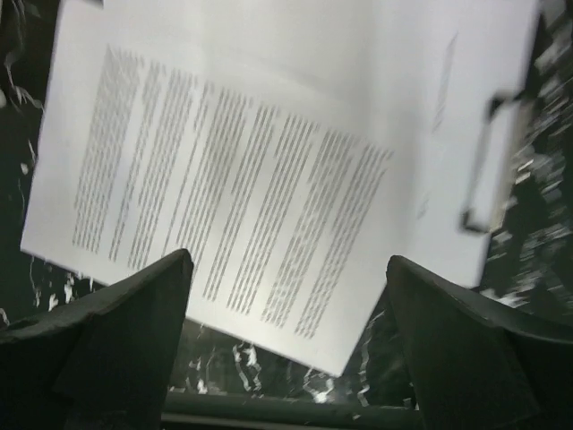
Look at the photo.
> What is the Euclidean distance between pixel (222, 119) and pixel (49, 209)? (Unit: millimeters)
Straight line: 166mm.
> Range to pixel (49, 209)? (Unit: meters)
It's 0.29m away.
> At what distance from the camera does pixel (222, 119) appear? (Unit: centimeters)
The camera is 26cm from pixel (222, 119).
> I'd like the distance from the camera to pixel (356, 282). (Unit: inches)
It's roughly 11in from the lens.
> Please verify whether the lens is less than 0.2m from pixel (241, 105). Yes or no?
no
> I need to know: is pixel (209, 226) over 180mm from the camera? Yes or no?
yes
